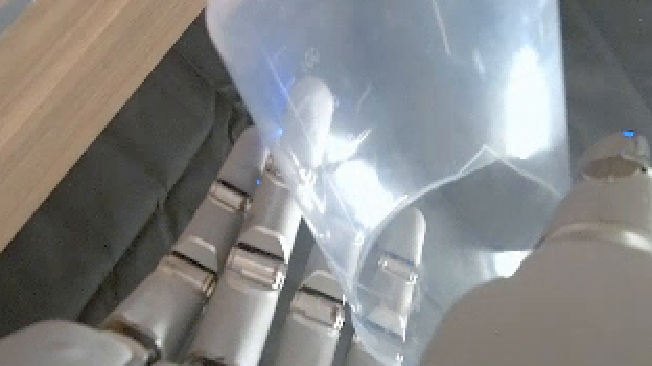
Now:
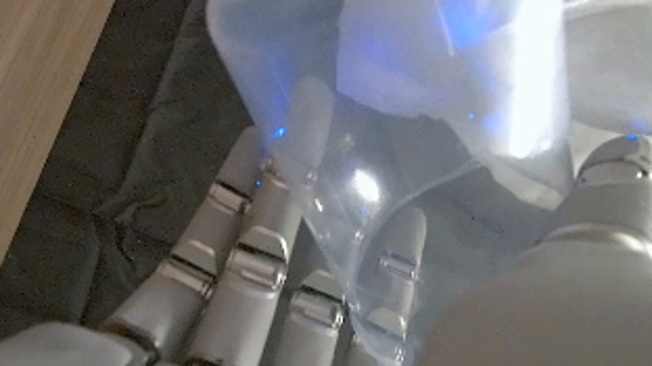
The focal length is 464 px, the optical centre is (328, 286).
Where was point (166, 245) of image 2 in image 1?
hidden
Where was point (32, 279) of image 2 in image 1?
[147, 127]
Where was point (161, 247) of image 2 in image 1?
hidden
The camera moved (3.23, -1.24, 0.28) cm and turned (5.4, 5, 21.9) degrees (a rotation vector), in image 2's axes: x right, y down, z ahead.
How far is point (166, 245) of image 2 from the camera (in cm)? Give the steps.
Match in image 1: hidden, so can't triangulate
Depth by eye ≈ 49.3 cm
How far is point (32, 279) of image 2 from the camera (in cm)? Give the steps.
Match in image 1: (147, 127)
Lens distortion: small, but non-square pixels can throw off triangulation
Depth by eye ≈ 44.0 cm
